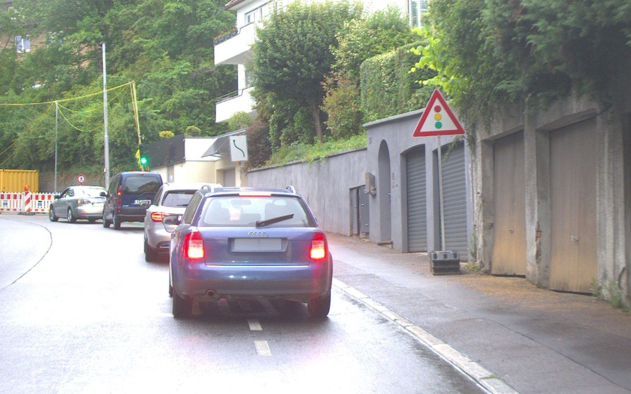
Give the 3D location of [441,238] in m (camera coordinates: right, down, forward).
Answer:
(2.28, 0.74, 23.88)

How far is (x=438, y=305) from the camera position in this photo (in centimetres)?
1573

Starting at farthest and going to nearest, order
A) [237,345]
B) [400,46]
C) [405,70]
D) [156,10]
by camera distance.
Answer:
[156,10], [400,46], [405,70], [237,345]

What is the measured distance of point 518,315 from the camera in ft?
46.8

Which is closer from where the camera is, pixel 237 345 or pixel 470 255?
pixel 237 345

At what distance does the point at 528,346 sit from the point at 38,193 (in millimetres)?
54791

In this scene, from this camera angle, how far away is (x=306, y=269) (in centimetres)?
1355

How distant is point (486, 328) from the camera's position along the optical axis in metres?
13.1

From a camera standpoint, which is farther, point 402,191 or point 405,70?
point 405,70

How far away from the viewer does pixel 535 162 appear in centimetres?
1854

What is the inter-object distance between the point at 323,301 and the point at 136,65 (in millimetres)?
62441

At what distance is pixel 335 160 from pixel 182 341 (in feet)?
72.6

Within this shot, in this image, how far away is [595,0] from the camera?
10925 millimetres

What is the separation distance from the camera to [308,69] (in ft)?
132

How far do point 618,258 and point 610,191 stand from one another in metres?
0.79

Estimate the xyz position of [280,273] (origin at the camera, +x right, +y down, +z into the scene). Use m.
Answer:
(-0.36, 0.78, 13.46)

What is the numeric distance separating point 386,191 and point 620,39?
57.0ft

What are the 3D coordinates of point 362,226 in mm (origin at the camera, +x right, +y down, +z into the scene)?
(1142, 695, 31710)

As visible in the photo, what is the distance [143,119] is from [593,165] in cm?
5145

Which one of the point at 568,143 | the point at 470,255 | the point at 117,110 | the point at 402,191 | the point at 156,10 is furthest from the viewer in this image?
the point at 156,10

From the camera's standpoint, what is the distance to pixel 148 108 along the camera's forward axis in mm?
59107

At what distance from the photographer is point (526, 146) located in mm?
19145

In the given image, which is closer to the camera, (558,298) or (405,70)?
(558,298)
